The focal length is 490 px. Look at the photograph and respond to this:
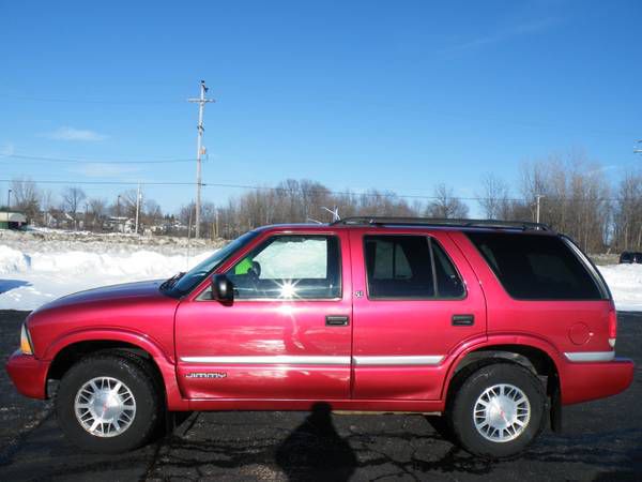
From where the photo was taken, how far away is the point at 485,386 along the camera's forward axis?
12.8 ft

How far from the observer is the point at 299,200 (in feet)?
193

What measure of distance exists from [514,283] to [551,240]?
583 mm

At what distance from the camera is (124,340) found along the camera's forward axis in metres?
3.76

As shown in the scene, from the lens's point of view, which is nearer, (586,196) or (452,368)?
(452,368)

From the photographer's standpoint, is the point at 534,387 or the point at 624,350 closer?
the point at 534,387

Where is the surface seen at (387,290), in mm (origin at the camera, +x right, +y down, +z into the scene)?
(539, 401, 3930)

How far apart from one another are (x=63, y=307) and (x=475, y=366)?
336cm

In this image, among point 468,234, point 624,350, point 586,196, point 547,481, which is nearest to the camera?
point 547,481

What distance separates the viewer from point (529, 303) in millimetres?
3934

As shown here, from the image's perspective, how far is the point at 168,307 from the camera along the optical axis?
3.82 meters

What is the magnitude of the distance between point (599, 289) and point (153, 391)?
12.2 ft

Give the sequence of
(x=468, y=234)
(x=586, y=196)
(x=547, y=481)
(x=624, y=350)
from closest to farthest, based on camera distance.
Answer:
(x=547, y=481) → (x=468, y=234) → (x=624, y=350) → (x=586, y=196)

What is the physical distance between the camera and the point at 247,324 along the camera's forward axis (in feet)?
12.4

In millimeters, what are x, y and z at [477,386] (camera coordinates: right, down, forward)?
(1250, 1156, 3885)

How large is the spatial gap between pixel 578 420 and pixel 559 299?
162 cm

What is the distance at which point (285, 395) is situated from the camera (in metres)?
3.86

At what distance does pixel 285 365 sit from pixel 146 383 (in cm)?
110

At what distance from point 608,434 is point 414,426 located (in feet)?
5.73

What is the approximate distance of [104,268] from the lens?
661 inches

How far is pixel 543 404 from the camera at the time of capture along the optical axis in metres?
3.93

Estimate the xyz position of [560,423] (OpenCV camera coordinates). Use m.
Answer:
(1.98, 1.51, 4.03)
